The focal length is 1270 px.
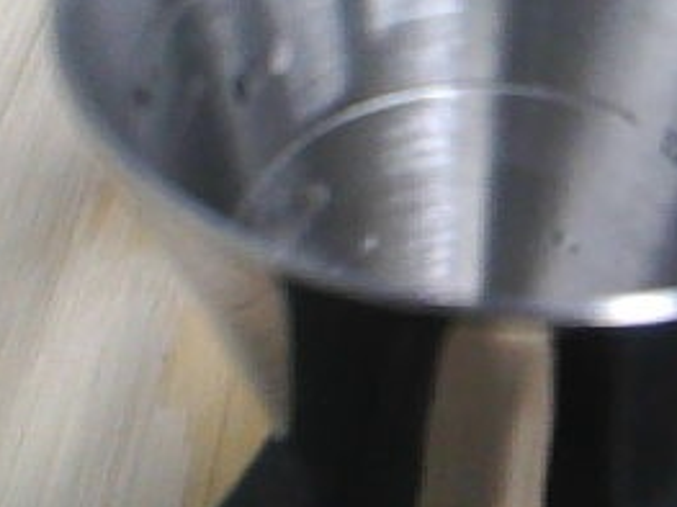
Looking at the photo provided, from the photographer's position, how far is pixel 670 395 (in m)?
0.060

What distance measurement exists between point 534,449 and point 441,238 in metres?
0.055

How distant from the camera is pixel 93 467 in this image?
0.643ft

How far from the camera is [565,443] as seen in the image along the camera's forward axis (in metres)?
0.063

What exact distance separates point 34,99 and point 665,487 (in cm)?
19.2

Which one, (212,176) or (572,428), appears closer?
(572,428)

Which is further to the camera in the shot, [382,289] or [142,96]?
[142,96]

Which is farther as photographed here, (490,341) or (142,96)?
(142,96)

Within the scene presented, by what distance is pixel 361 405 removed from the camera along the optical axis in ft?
0.208

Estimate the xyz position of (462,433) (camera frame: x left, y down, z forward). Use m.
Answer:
(-0.006, 0.009, 0.063)

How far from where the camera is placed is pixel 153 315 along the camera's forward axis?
0.704ft

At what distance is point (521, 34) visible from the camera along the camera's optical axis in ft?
0.329

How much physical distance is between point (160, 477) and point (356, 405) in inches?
5.37

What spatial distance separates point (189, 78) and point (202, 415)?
0.120 m

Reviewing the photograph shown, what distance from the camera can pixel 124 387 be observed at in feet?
0.673

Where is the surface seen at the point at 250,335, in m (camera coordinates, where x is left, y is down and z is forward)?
(0.004, 0.004, 0.064)

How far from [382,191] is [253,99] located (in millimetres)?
20

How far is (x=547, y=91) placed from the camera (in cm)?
10.4

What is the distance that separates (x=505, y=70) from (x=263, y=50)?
0.022m

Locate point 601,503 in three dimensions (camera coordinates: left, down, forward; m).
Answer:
(-0.015, 0.014, 0.072)

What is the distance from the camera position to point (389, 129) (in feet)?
0.352
